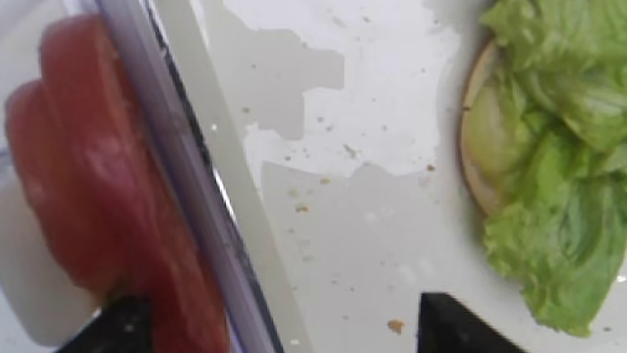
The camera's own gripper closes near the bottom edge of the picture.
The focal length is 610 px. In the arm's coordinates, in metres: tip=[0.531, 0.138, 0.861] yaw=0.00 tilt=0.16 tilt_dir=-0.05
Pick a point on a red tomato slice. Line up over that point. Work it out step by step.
Red tomato slice: pixel (91, 102)
Going straight down, the gripper lands at: (243, 194)
Gap right in the picture ≈ -0.035 m
Gap up in the picture ≈ 0.044 m
Picture right, in the arm's axes = (cos(yaw), sin(yaw)) = (cos(0.00), sin(0.00)) = (1.000, 0.000)
Picture up, in the arm's axes = (-sin(yaw), cos(yaw)) = (0.000, 1.000)
Move = gap right · picture right + gap up · picture up = -0.035 · (1.000, 0.000) + 0.044 · (0.000, 1.000) = (-0.035, 0.044) m
Goal = tip + move = (0.531, 0.138) + (-0.035, 0.044) = (0.496, 0.182) m
Length of the move = √((-0.035)² + 0.044²) = 0.056 m
Lined up before the move (within 0.02 m)? 0.056 ≥ 0.02, so no
